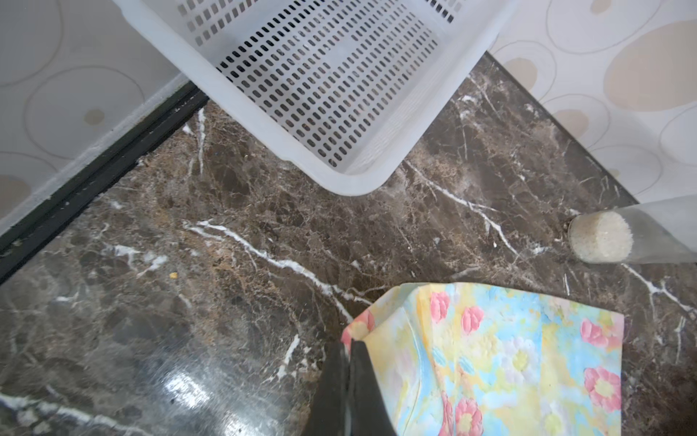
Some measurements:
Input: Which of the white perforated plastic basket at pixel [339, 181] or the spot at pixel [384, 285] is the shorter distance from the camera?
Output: white perforated plastic basket at pixel [339, 181]
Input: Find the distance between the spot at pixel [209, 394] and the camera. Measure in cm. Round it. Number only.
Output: 22
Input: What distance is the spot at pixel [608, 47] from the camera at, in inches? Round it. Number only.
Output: 12
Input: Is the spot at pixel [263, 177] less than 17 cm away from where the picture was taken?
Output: No.
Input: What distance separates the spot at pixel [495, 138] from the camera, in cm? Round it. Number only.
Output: 34
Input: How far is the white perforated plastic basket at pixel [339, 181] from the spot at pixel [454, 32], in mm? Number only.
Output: 325
